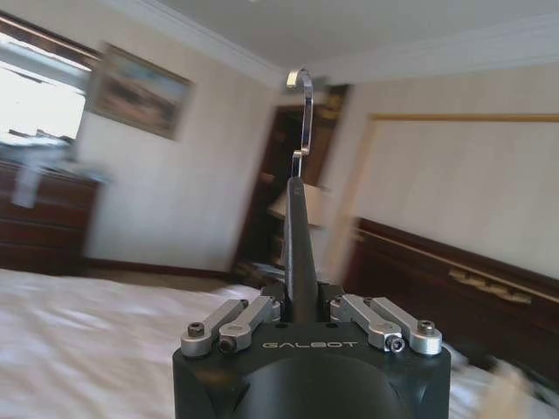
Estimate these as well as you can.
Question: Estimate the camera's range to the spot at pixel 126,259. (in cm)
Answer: 344.1

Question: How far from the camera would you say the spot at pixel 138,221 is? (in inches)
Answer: 135.0

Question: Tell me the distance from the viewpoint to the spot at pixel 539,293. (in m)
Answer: 1.608

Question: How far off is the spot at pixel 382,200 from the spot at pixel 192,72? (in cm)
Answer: 225.8

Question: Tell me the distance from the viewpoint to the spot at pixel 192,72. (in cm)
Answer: 339.0

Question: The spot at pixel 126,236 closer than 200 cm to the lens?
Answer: Nope.

